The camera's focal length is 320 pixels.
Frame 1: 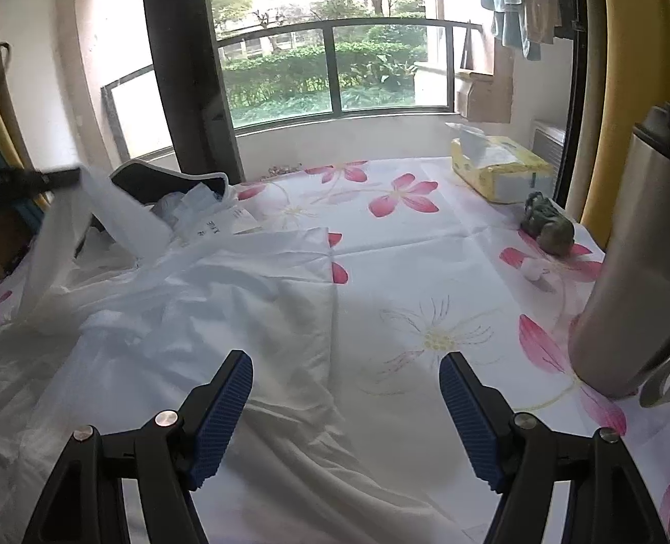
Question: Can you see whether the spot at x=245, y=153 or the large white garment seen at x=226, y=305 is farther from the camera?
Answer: The spot at x=245, y=153.

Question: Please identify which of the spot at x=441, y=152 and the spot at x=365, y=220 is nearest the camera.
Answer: The spot at x=365, y=220.

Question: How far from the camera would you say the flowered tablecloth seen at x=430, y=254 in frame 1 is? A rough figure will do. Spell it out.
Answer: Twenty-seven centimetres.

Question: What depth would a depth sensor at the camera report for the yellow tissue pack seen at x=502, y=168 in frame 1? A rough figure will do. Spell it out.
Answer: Twenty-nine centimetres.

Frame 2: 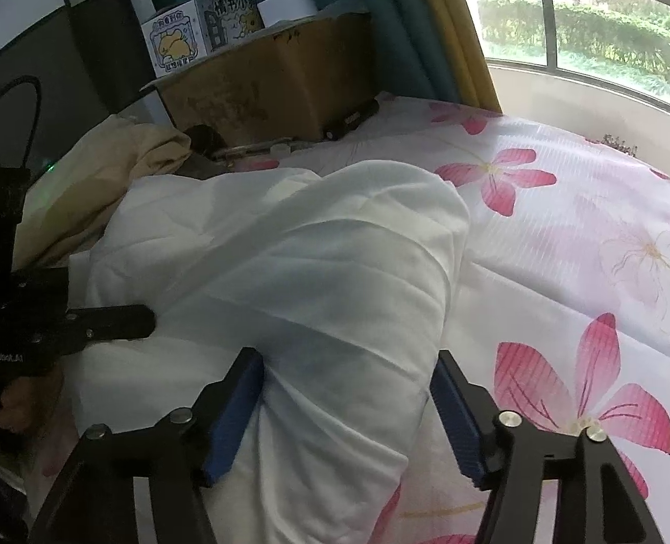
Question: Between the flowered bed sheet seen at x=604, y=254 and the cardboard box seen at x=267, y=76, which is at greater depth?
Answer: The cardboard box.

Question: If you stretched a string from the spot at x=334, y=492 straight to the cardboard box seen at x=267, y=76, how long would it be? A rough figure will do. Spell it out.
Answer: Thirty-four centimetres.

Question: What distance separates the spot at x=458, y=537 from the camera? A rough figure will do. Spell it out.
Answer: Eight centimetres.

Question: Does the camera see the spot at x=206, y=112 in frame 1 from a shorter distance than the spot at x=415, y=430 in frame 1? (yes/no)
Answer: No.

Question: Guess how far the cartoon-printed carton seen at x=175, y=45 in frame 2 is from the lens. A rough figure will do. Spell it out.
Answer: Thirty-one centimetres.

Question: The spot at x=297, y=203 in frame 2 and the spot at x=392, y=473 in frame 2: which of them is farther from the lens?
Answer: The spot at x=297, y=203 in frame 2.

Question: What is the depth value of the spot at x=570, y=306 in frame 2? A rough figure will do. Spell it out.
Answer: Thirteen centimetres.

